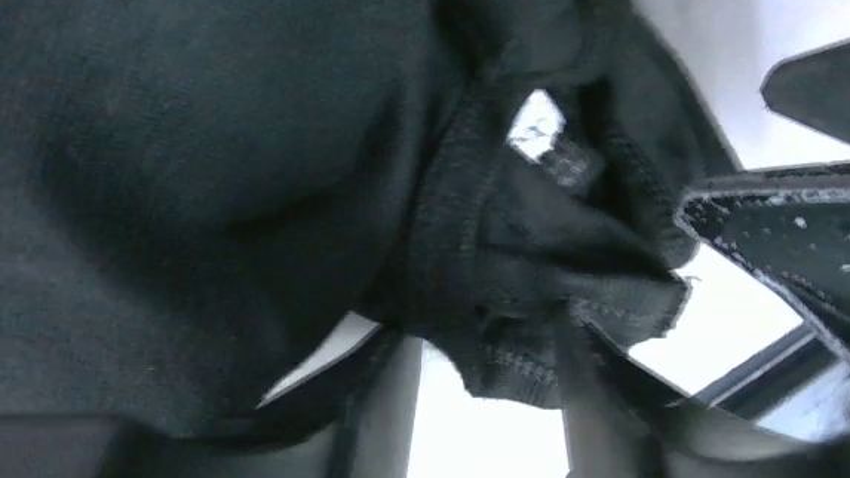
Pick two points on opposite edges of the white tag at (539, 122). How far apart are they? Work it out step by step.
True size ~ 1.4 cm
Edge pixels: (519, 151), (554, 103)
Size in the image = sqrt((554 - 519)**2 + (151 - 103)**2) = 59 px
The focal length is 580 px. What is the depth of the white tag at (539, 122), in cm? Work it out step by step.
Distance from the camera = focal length * true size / size in the image = 580 * 1.4 / 59 = 13.8 cm
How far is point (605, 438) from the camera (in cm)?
8.2
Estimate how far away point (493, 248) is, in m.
0.133
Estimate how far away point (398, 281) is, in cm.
12.6
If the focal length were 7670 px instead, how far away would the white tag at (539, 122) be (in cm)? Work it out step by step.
Distance from the camera = focal length * true size / size in the image = 7670 * 1.4 / 59 = 182.0 cm
